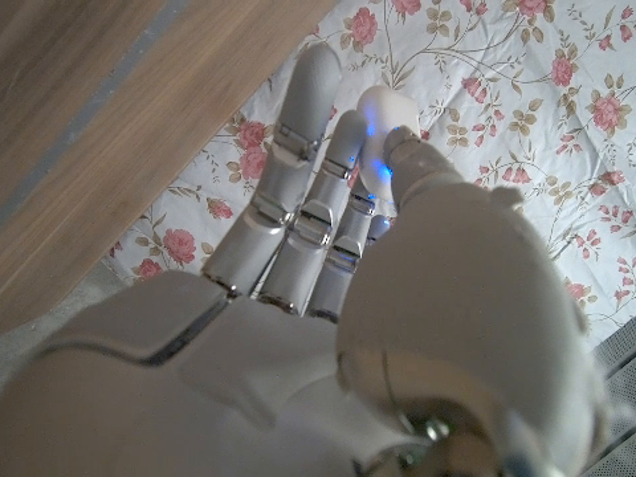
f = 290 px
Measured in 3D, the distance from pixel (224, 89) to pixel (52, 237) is 28.0 cm.
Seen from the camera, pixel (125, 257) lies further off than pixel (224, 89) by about 17.6 cm.
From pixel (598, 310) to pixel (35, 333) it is 109.2 cm.
